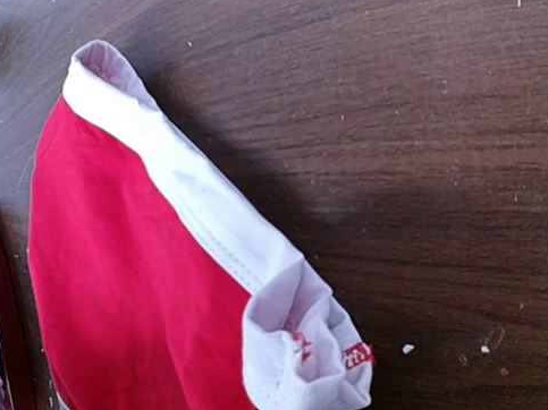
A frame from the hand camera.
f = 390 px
In this image, the depth of the spot at [452, 325] is roughly 9 centimetres.
Measured from the camera, the spot at [191, 167] is 12 centimetres away.
The distance between the lens and the spot at [128, 20] is 17 centimetres.
The offset in depth of the spot at [83, 95] relative to the spot at [538, 322] is 6 centimetres.
The distance from the camera to the spot at [286, 341] is 8 centimetres.
The camera's distance to the spot at [443, 241] comes out to 9 centimetres.
Straight-line distance, the spot at [83, 95] to the spot at [443, 241]: 14 centimetres.
